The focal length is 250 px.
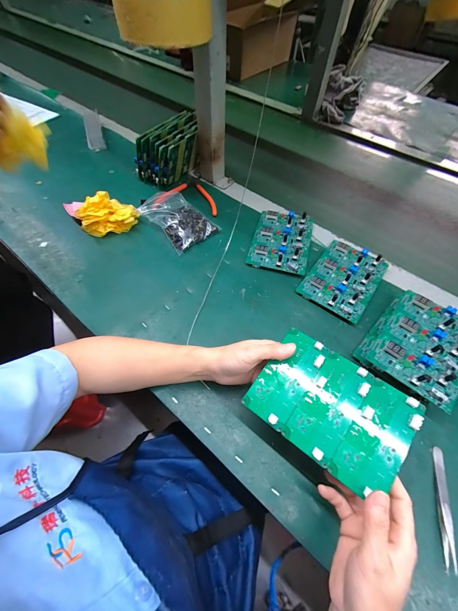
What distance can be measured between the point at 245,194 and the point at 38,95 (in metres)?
0.725

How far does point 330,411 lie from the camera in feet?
0.840

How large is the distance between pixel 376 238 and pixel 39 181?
73.9cm

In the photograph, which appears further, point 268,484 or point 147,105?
point 147,105

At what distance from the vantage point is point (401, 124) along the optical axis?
771 millimetres

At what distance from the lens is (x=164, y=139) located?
0.491 m

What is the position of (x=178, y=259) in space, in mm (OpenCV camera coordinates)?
(-92, -85, 457)

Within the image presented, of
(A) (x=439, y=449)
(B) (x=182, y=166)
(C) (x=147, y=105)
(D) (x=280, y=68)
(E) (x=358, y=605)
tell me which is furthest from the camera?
(D) (x=280, y=68)

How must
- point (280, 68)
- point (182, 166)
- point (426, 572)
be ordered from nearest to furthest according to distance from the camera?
point (426, 572)
point (182, 166)
point (280, 68)

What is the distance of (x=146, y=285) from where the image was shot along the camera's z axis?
1.412 ft

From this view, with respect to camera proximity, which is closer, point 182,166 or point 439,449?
point 439,449

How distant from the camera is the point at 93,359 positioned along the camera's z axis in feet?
0.987

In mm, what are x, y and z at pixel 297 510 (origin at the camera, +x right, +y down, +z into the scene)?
(76, 227, 276)

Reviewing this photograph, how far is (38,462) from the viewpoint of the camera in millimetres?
212

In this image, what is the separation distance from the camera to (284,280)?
43.6 centimetres

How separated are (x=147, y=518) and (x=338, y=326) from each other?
13.45 inches

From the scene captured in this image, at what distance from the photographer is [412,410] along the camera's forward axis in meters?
0.244

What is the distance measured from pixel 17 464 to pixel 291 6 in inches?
52.70

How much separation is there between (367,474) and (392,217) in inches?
20.53

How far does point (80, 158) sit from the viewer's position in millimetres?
603

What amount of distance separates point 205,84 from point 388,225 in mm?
449

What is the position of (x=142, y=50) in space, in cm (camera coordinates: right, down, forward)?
(-31.6, -93.0, 90.6)

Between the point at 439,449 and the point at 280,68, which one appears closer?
the point at 439,449
